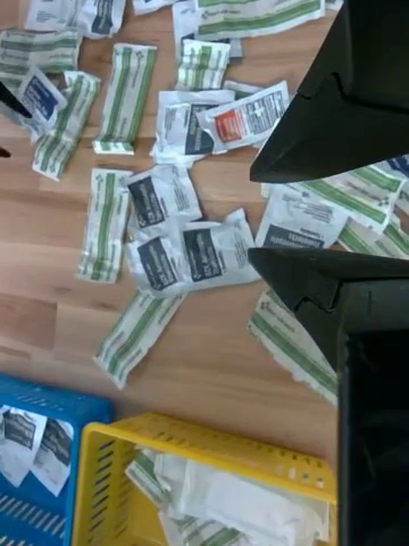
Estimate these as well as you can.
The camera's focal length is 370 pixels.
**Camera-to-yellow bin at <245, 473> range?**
Measured from the camera, the yellow bin at <245, 473> is 7.6 inches away.

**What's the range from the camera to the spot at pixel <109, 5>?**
Relative to the camera, the spot at pixel <109, 5> sits at a depth of 10.4 inches.

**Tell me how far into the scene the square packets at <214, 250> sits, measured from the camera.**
The square packets at <214, 250> are at a depth of 9.7 inches.

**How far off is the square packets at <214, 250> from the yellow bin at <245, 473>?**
The estimated distance from the square packets at <214, 250> to the yellow bin at <245, 473> is 5.0 inches.

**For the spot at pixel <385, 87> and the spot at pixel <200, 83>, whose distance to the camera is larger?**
In this photo, of the spot at pixel <385, 87> and the spot at pixel <200, 83>, the more distant one is the spot at pixel <200, 83>.

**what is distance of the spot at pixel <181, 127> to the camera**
From the lens, the spot at pixel <181, 127> is about 9.8 inches away.

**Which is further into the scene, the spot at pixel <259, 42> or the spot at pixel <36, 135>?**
Between the spot at pixel <36, 135> and the spot at pixel <259, 42>, the one that lies farther from the camera is the spot at pixel <36, 135>.

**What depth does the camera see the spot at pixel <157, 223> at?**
In this image, the depth of the spot at pixel <157, 223> is roughly 10.2 inches.

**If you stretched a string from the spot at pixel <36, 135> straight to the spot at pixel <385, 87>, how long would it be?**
Measured point to point, the spot at pixel <36, 135> and the spot at pixel <385, 87> are 11.8 inches apart.

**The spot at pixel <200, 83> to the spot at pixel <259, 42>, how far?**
The distance from the spot at pixel <200, 83> to the spot at pixel <259, 42> is 1.9 inches.

